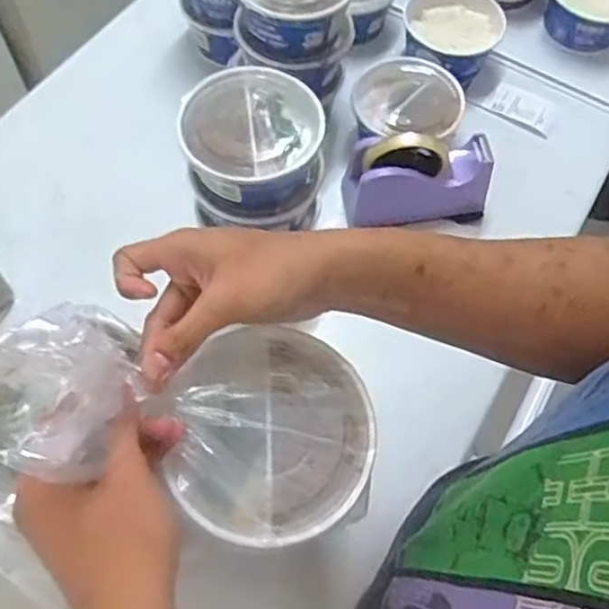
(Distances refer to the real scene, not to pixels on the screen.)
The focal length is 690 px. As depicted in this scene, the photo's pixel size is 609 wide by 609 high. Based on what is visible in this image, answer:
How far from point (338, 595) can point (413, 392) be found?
19.3 cm

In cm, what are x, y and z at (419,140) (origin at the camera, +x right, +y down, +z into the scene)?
(11.8, -16.9, 69.3)

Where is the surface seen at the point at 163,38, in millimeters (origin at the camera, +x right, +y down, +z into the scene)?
(-185, -352, 885)

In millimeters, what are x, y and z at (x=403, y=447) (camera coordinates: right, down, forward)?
(96, 136, 672)

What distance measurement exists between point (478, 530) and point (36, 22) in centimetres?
145.2

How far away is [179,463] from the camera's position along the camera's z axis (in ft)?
1.314

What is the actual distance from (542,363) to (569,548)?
19.1 centimetres

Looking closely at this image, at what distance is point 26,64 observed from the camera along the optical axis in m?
1.479

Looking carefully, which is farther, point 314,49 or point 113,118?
point 113,118

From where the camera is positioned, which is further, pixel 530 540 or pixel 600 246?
pixel 600 246

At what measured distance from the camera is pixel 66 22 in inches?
57.93

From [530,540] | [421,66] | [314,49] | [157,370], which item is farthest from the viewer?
[421,66]

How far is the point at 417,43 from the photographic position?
33.40 inches

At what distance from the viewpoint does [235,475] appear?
0.408 m

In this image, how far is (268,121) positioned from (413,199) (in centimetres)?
21.3

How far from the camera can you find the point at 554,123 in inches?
34.01

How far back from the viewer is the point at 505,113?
86.7 cm

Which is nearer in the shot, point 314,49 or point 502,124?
point 314,49

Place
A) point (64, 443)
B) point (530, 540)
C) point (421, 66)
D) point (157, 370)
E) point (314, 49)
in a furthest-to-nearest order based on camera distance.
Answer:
point (421, 66) → point (314, 49) → point (157, 370) → point (64, 443) → point (530, 540)

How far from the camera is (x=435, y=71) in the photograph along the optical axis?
80.7 cm

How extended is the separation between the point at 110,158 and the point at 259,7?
0.950 feet

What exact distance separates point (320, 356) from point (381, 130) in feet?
1.318

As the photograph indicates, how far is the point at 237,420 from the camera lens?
16.35 inches
